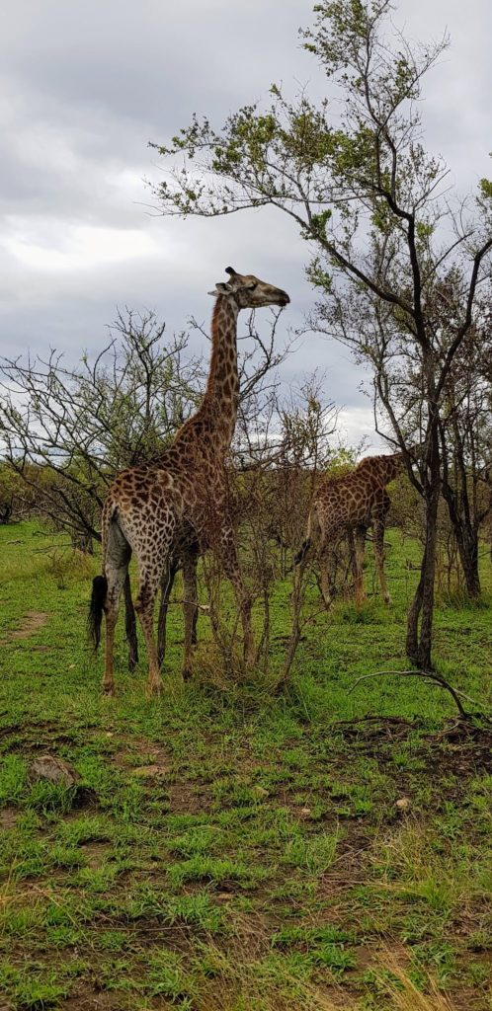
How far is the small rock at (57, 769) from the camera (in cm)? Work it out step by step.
Opposite edges: (28, 768), (80, 778)
Actual size ≈ 37.3 cm
Size in pixels = √((80 − 28)² + (778 − 768)²) = 53 px
Focal length ≈ 820 px
Depth = focal length × actual size ÷ size in pixels = 820 × 37.3 ÷ 53 = 577.1 cm
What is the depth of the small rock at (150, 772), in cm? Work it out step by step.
Opposite edges: (132, 772), (165, 770)
Actual size ≈ 25.1 cm
Size in pixels = √((165 − 132)² + (772 − 770)²) = 33 px
Depth = focal length × actual size ÷ size in pixels = 820 × 25.1 ÷ 33 = 623.7 cm
